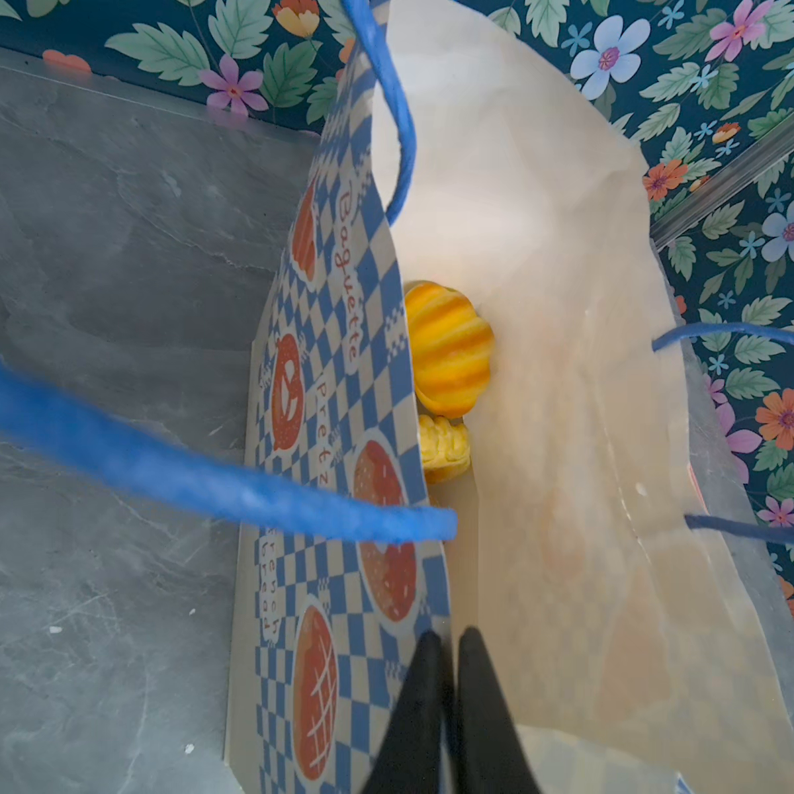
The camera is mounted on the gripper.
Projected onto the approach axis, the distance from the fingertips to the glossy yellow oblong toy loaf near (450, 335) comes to 23cm.
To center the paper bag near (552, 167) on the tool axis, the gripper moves 5cm right and 9cm up.
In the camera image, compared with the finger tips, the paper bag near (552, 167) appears higher.
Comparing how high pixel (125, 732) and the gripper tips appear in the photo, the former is lower.
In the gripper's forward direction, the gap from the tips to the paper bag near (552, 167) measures 20cm.
